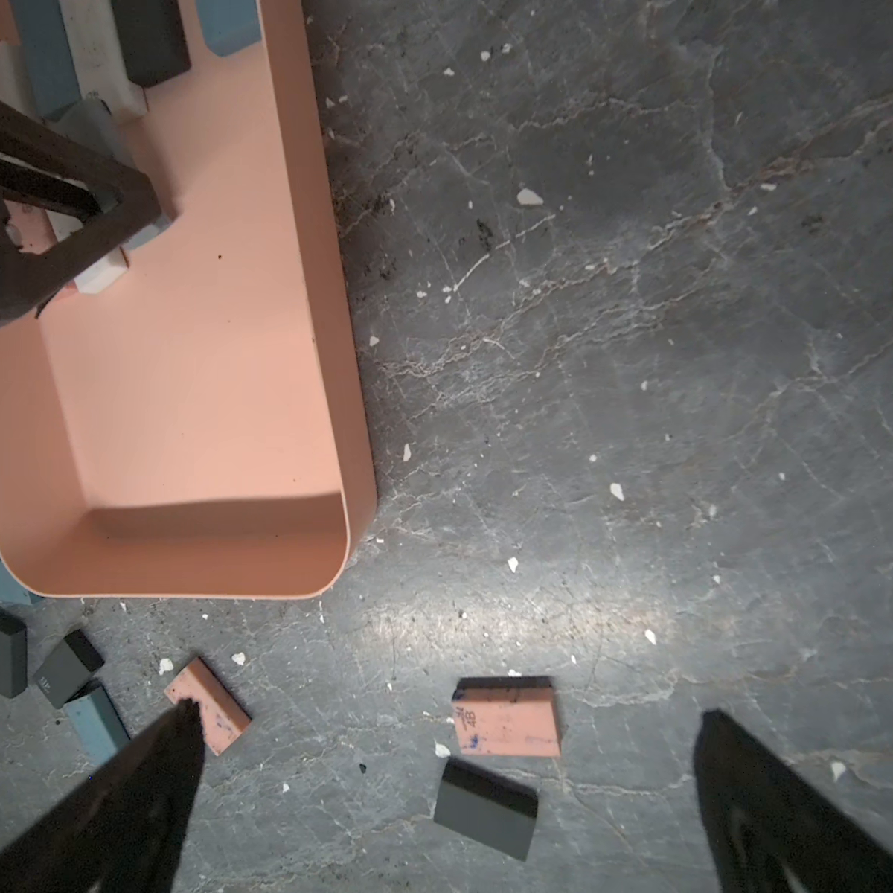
The dark marbled counter at (769, 385) and the loose pink eraser at (507, 721): which one is nearer to the camera?

The dark marbled counter

how long is the thing, the loose pink eraser at (507, 721)

0.046 metres

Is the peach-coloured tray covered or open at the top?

Open at the top

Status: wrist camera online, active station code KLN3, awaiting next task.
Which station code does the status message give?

The active station code is KLN3.

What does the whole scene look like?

A peach-coloured tray sits on a dark grey marbled surface, holding several blue, white, dark and pink blocks. More small blocks lie loose on the surface below it, and pale crumbs are scattered around. Two dark, blurry gripper fingers show at the bottom corners.

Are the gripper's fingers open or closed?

Open

